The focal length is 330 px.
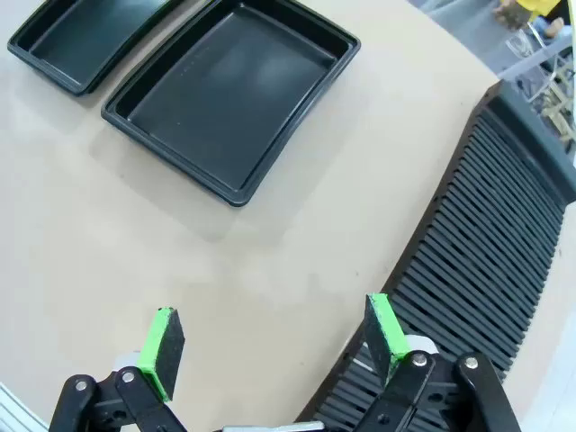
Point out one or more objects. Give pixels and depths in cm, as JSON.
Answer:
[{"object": "rack", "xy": [486, 244], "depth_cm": 26.9}]

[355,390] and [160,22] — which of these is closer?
[355,390]

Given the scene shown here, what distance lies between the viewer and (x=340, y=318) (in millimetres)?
256

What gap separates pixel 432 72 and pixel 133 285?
1.177 ft

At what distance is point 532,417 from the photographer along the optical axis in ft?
0.943

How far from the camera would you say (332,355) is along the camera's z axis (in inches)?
9.87

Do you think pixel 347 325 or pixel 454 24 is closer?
pixel 347 325

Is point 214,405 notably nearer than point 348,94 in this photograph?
Yes

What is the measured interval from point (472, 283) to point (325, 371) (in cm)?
15.3

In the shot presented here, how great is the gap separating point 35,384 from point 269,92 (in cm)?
33.1

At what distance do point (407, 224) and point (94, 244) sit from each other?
0.861ft

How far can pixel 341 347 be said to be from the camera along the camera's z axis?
0.253 meters

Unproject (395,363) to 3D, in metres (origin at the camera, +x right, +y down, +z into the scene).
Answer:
(0.035, 0.046, 0.098)

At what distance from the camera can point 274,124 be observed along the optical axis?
262mm

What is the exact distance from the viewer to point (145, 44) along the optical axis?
0.252 meters

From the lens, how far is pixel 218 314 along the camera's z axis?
0.783 feet

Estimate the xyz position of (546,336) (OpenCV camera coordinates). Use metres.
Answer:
(0.325, 0.141, 0.303)

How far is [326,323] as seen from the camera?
0.831 feet
